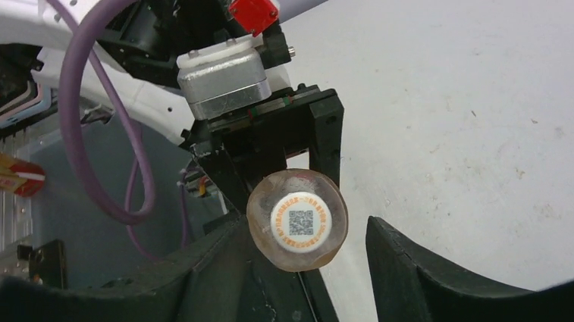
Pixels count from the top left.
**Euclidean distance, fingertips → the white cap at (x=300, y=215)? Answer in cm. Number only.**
0.5

